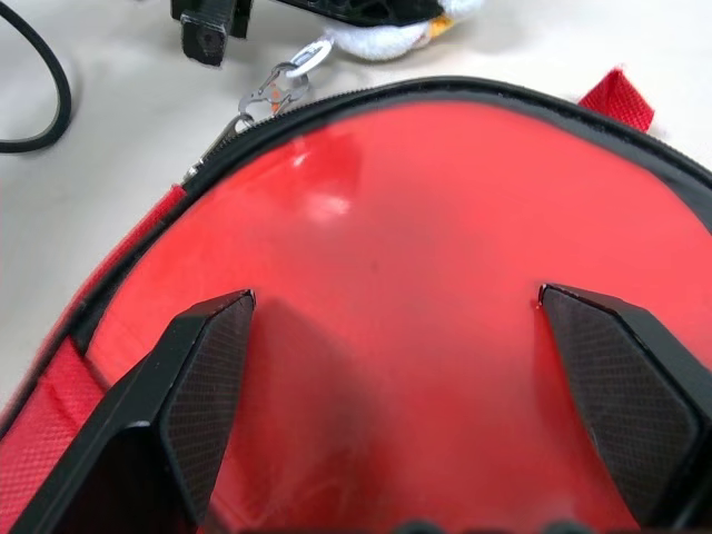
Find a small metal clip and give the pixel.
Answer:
(273,83)

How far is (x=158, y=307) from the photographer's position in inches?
4.31

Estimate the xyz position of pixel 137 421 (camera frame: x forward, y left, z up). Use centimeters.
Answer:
(5.8, 2.8, -2.0)

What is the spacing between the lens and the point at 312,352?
0.10m

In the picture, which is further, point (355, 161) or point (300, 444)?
point (355, 161)

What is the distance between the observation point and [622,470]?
7.1 centimetres

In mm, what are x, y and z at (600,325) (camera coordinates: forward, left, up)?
(78, -45, -10)

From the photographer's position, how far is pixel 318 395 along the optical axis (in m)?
0.10

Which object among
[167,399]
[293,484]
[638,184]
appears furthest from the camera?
[638,184]

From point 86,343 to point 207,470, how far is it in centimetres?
5.4

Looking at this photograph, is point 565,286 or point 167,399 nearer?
point 167,399

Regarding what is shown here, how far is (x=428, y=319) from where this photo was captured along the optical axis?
0.338 ft

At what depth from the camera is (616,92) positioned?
155 mm

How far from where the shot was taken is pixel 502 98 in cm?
13.9

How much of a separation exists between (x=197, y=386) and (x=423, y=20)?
15.8cm

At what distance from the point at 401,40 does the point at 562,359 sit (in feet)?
0.44

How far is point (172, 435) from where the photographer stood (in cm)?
6.2

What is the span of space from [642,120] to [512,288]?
0.10 meters
